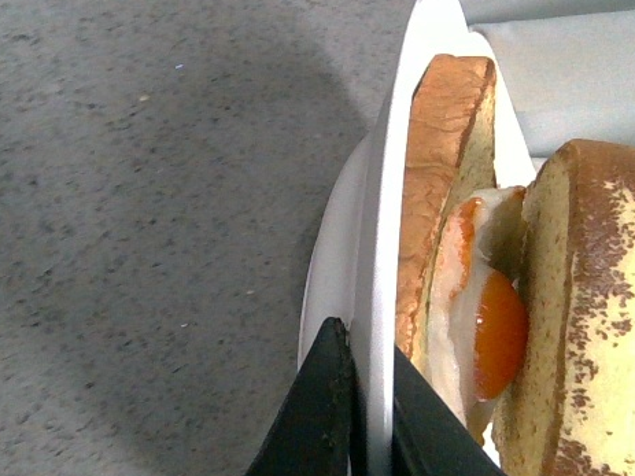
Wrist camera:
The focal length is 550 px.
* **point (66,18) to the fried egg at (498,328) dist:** 16.3 cm
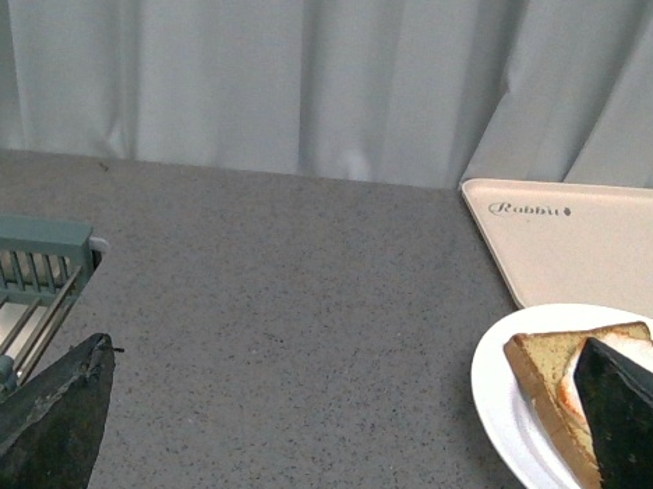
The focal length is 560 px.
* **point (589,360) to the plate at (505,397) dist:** 31.4 cm
